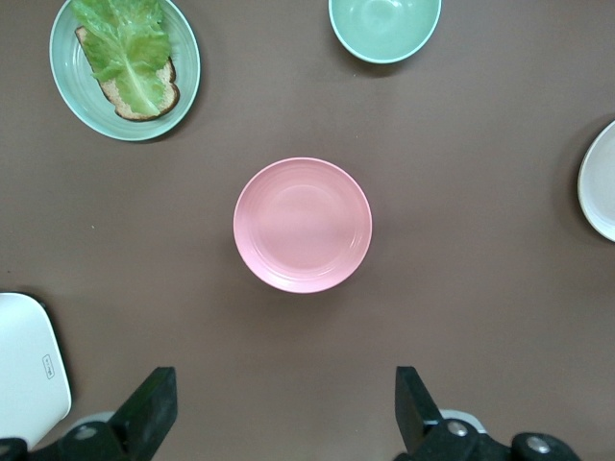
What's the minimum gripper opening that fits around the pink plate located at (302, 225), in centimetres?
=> 19.8 centimetres
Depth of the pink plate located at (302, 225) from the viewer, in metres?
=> 0.556 metres
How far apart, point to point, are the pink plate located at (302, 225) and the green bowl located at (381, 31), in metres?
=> 0.285 metres
